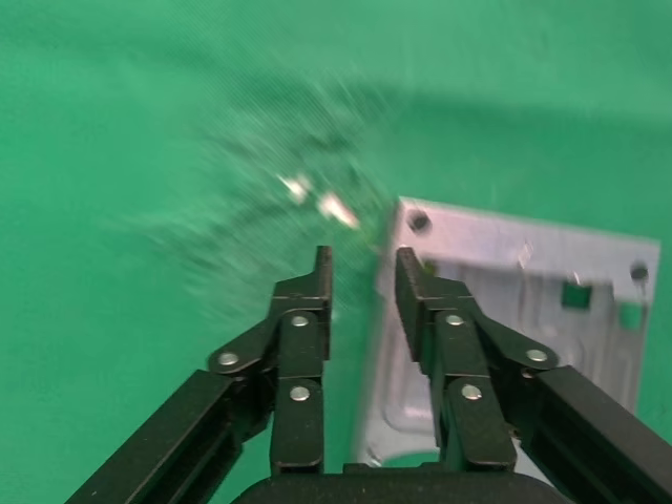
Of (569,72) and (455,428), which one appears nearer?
(455,428)

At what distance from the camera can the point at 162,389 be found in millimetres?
179

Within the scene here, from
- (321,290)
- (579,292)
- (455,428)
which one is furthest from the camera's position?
(579,292)

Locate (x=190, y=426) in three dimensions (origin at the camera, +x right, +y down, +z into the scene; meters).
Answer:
(-0.024, 0.029, 0.077)

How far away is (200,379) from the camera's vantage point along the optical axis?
88 mm

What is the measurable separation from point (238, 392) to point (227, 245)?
99mm

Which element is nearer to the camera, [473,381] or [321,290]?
[473,381]

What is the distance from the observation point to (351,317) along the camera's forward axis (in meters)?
0.187

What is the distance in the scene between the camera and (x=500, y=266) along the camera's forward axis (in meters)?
0.157

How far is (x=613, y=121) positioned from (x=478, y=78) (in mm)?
65

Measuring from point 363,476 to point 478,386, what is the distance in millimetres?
32

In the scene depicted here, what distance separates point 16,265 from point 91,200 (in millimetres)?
37

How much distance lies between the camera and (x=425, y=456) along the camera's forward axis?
176 millimetres

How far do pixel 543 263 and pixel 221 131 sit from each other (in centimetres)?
13.1

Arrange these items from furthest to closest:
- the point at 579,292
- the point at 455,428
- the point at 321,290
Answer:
the point at 579,292 → the point at 321,290 → the point at 455,428

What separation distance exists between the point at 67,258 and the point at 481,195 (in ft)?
0.550

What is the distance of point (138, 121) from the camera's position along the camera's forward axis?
0.180m

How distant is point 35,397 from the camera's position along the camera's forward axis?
174 millimetres

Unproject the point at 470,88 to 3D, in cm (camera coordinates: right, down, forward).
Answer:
(5.7, -6.9, 19.4)

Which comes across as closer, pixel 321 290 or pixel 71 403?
pixel 321 290

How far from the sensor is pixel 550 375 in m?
0.088

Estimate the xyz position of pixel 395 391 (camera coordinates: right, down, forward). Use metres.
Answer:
(0.023, 0.053, 0.175)

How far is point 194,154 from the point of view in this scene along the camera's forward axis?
0.182 m
